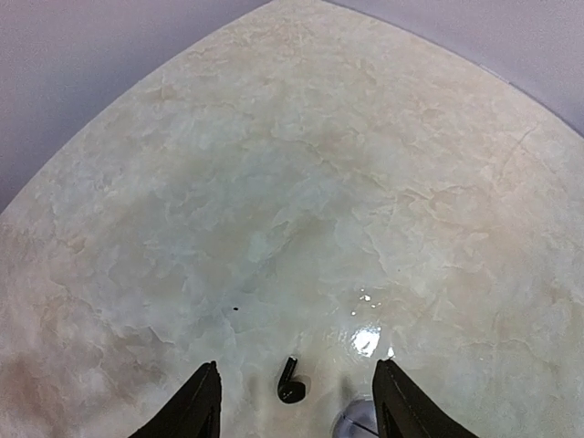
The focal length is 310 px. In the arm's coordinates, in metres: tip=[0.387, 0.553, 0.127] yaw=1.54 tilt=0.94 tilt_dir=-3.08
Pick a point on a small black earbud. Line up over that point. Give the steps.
Small black earbud: pixel (290, 390)
Where the gripper would land: (318, 375)
Offset right in the picture ≈ -0.019 m
Offset up in the picture ≈ -0.010 m
Picture right, in the arm's axes = (cos(yaw), sin(yaw)) = (cos(1.54), sin(1.54)) = (0.031, 1.000)
Picture up, in the arm's axes = (-sin(yaw), cos(yaw)) = (-1.000, 0.031)
Move = offset right × picture right + offset up × picture up = -0.019 × (0.031, 1.000) + (-0.010) × (-1.000, 0.031) = (0.009, -0.019) m
Goal = tip + move = (0.387, 0.553) + (0.009, -0.019) = (0.396, 0.534) m
Distance to move = √(0.009² + (-0.019)²) = 0.021 m
Lined up before moving (within 0.02 m)? 0.021 ≥ 0.02, so no
